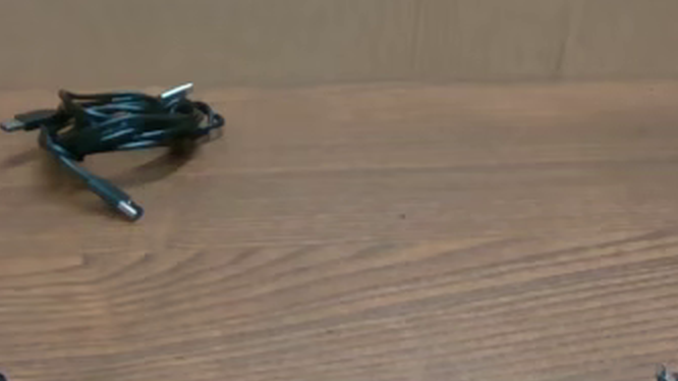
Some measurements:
- Compute the norm of the vector from the point at [176, 335] to the point at [587, 349].
[A] 21 centimetres
[B] 44 centimetres
- A
- From the camera, how far is the point at [176, 335]?
[A] 34 centimetres
[B] 21 centimetres
- A
- distance from camera to the point at [442, 70]?
[A] 11 centimetres
[B] 62 centimetres
[C] 35 centimetres
[D] 20 centimetres
- B
- camera to the point at [125, 151] distance pls
[A] 49 centimetres
[B] 28 centimetres
- A
- Let me check the distance from the point at [125, 151] to the point at [229, 39].
[A] 43 centimetres
[B] 22 centimetres
[C] 15 centimetres
[D] 31 centimetres
- C
- From the camera's point of view, which is nearer: the point at [231, 60] or the point at [587, 349]?
[A] the point at [231, 60]
[B] the point at [587, 349]
- B
